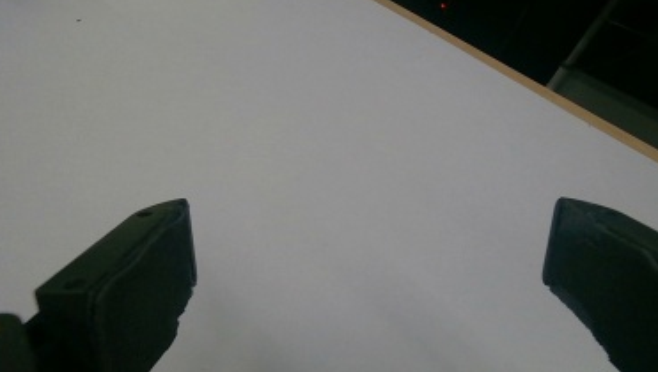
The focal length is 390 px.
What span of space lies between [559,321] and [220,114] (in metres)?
0.217

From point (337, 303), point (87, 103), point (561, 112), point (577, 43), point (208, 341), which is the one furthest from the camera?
point (577, 43)

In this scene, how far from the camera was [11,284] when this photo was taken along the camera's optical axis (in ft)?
0.449

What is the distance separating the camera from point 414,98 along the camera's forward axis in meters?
0.319

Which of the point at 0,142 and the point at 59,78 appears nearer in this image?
the point at 0,142

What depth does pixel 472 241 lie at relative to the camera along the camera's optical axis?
0.694 ft

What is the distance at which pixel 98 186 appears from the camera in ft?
0.578

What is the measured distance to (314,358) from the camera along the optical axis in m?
0.144

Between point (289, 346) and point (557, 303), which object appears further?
point (557, 303)

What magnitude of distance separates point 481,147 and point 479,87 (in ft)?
0.364

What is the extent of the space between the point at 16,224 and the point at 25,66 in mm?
122

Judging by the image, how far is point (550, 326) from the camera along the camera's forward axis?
0.599ft

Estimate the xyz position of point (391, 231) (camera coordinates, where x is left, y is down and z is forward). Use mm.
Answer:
(-33, 24, 201)

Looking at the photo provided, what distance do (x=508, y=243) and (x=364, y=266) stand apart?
3.68 inches

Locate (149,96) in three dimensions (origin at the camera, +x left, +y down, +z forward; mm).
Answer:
(107, -54, 233)

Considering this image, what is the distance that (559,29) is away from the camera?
1492mm

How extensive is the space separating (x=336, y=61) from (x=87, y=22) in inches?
7.38

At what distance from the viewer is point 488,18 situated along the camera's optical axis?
174.2 centimetres

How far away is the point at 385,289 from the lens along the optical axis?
175 millimetres

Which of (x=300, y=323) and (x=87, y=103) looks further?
(x=87, y=103)

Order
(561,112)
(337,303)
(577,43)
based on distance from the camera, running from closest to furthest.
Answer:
(337,303)
(561,112)
(577,43)

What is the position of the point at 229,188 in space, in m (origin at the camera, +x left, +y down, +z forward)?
(0.050, 0.001, 0.195)

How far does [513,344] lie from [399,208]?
0.086 m
